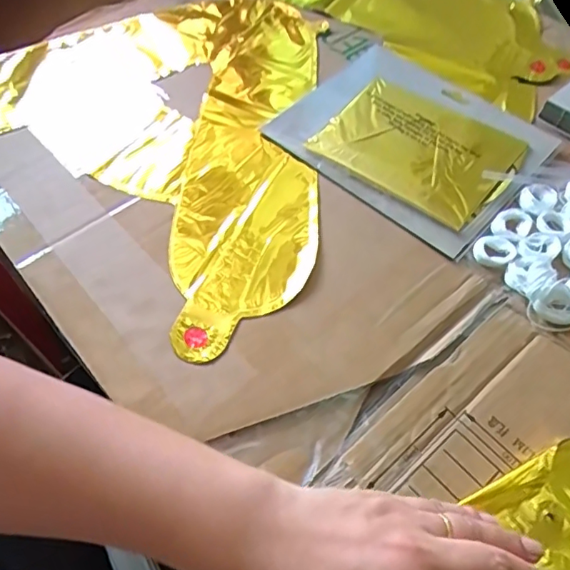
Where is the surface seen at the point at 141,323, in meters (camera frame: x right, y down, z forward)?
(-0.096, 0.026, 0.363)

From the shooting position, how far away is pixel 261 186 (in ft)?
1.434

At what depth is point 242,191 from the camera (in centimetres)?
43.2

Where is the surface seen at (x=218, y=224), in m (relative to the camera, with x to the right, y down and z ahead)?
(-0.050, -0.046, 0.414)

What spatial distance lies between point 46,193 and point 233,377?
8.87 inches

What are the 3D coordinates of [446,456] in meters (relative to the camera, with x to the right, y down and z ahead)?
(0.095, 0.100, 0.318)

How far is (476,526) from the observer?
27.2cm

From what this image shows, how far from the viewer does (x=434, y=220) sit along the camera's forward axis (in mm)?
414

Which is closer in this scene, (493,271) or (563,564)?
(563,564)

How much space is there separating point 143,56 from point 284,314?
1.238ft

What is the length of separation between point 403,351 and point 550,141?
0.834ft

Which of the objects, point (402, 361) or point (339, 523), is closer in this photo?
point (339, 523)

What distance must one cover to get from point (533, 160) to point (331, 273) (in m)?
0.208

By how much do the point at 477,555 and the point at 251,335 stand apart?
0.595 feet

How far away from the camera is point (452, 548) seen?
0.247 metres

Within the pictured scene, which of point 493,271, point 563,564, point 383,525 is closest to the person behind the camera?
point 383,525

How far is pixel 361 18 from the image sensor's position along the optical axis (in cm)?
58.9

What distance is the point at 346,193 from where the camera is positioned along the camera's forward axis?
43.0 centimetres

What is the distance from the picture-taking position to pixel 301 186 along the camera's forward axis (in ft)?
1.420

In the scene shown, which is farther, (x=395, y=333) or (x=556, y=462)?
(x=395, y=333)

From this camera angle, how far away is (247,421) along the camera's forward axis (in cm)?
32.6

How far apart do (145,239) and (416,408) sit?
8.87 inches

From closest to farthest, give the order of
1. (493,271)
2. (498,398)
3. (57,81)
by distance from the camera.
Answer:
(498,398)
(493,271)
(57,81)
